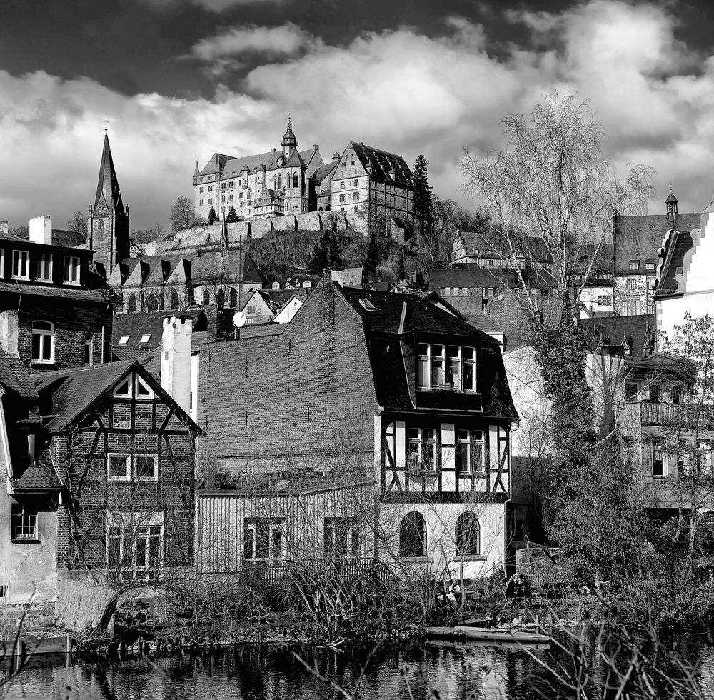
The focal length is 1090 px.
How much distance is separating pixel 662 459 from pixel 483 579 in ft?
42.1

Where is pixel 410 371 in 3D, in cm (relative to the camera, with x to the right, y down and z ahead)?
(195, 76, 3928)

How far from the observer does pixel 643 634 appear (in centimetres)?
3123

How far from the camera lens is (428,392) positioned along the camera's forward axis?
1542 inches

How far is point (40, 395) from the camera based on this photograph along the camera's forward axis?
35.1 meters

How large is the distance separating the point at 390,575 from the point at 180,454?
26.2 feet

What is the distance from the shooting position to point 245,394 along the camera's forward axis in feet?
148

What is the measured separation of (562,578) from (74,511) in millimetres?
15402

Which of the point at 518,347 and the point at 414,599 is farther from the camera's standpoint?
the point at 518,347

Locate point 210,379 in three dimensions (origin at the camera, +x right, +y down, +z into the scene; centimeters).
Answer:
(-631, 128, 4706)

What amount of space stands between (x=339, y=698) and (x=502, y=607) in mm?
11024

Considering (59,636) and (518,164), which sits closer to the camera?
(59,636)

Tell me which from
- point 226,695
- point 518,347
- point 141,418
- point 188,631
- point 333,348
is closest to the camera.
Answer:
point 226,695

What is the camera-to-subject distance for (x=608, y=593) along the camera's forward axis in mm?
33156

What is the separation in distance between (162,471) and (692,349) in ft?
60.8

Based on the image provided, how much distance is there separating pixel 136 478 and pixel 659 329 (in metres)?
26.4

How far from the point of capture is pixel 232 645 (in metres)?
29.8

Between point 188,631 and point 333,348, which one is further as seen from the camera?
point 333,348

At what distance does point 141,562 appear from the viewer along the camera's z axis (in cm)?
3278

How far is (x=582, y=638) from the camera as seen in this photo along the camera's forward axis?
13.1 meters

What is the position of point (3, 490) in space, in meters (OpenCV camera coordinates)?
(-10.17, 4.03, 31.30)

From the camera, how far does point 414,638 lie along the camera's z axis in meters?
31.0

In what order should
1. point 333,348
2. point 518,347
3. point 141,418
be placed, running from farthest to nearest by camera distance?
point 518,347 > point 333,348 > point 141,418
